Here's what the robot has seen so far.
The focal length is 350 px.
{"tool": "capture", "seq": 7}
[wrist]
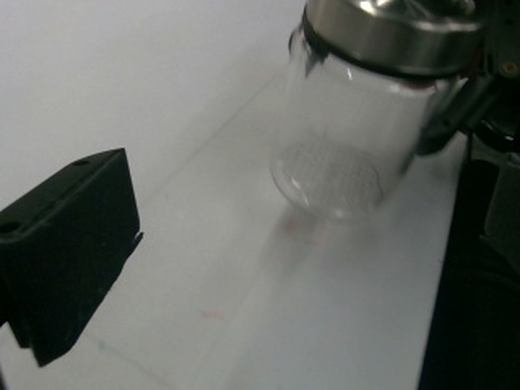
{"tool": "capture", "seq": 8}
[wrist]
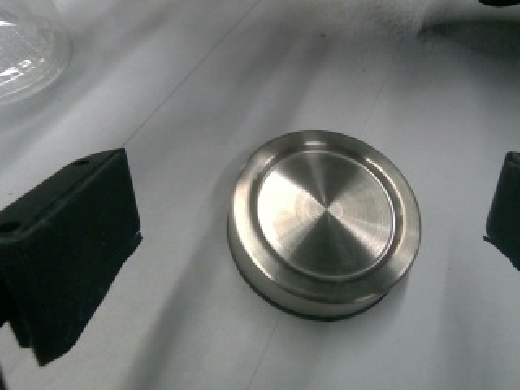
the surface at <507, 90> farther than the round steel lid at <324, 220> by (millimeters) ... 74
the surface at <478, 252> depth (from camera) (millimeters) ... 145
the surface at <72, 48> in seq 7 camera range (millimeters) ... 354
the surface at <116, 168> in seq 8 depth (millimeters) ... 76
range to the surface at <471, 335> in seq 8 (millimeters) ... 127
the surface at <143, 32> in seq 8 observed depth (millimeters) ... 198
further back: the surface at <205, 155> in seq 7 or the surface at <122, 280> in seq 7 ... surface at <205, 155> in seq 7
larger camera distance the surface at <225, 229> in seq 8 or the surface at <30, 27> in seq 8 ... surface at <30, 27> in seq 8
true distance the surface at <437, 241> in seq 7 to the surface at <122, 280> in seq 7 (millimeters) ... 217
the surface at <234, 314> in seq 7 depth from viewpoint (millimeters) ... 205
